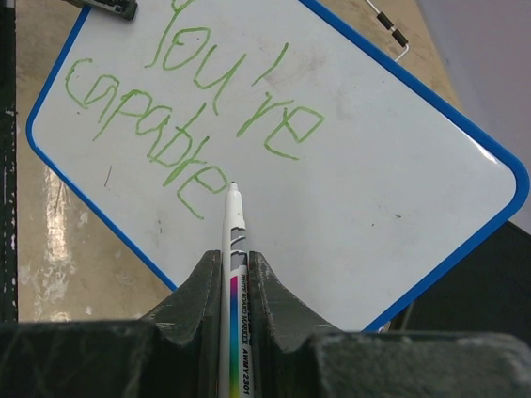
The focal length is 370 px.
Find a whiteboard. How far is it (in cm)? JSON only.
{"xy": [370, 185], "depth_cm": 21.8}
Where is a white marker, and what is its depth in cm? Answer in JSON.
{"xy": [235, 386], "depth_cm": 9.4}
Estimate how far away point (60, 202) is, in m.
0.439
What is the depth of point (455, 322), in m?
0.436
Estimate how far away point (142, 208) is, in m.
0.268
